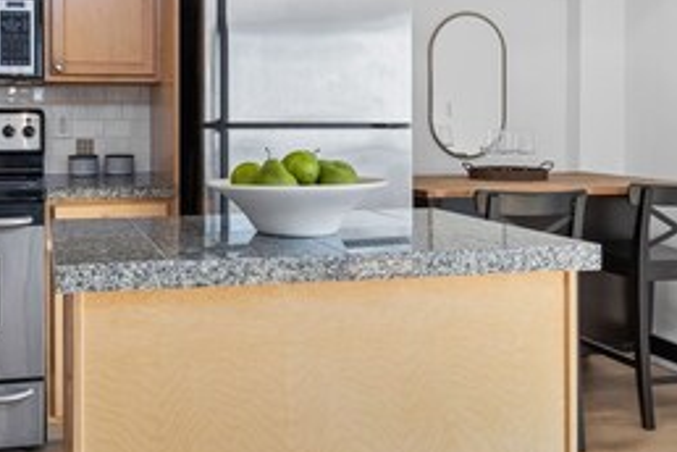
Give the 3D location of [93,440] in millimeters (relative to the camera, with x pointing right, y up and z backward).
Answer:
(-385, -330, -1264)

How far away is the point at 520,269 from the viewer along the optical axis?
1.47 meters

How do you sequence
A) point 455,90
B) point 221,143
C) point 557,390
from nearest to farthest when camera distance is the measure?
point 557,390 → point 221,143 → point 455,90

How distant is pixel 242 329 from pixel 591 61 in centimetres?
346

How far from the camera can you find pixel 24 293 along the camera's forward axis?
2.70 metres

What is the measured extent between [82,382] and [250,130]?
1.69m

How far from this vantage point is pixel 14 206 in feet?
8.61

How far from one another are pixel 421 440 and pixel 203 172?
1588 millimetres

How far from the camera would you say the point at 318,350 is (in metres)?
1.39

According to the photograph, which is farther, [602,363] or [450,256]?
[602,363]

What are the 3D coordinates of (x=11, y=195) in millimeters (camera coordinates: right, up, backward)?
(-1117, 99, -2644)

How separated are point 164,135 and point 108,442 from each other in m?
1.95

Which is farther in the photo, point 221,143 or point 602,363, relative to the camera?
point 602,363

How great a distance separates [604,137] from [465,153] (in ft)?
2.39

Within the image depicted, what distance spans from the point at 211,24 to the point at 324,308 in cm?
165

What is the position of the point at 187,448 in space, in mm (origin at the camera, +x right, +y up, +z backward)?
(-246, -348, -1319)

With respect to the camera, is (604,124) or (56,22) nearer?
(56,22)

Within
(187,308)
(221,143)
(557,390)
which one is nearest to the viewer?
(187,308)

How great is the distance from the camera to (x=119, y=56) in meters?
3.06

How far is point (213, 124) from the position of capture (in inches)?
110

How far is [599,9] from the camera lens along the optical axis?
4306 mm

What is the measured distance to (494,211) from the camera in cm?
303

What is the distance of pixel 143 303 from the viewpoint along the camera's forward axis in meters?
1.27
